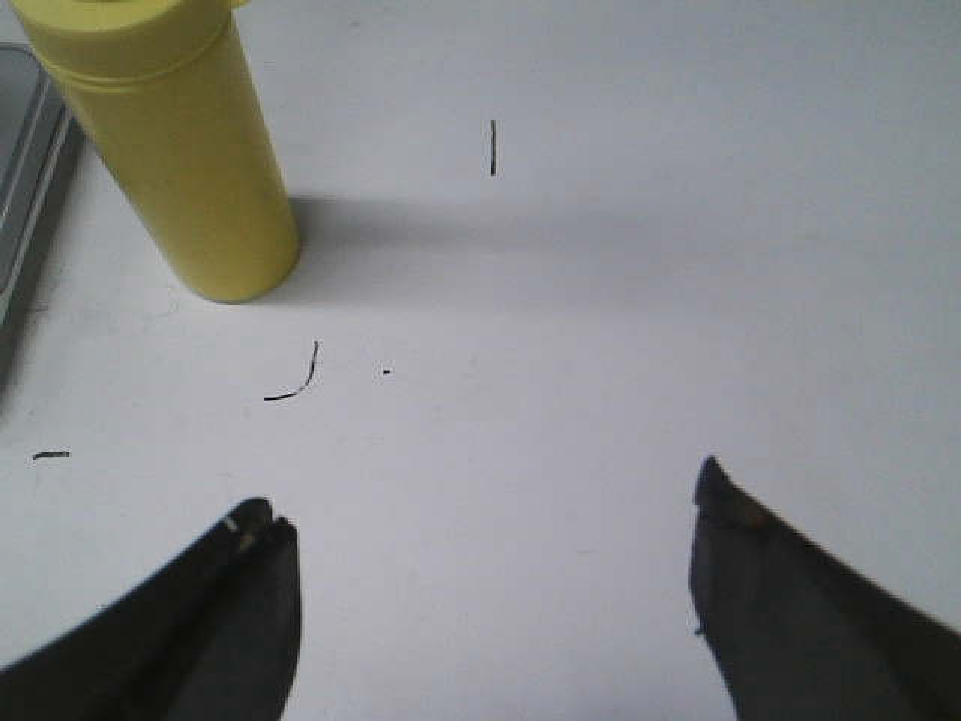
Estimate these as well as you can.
The arm's lateral step to align the jaws with the bottle is 10 cm to the left.
Projected onto the approach axis, the distance from the fingertips to the bottle comes to 15 cm.
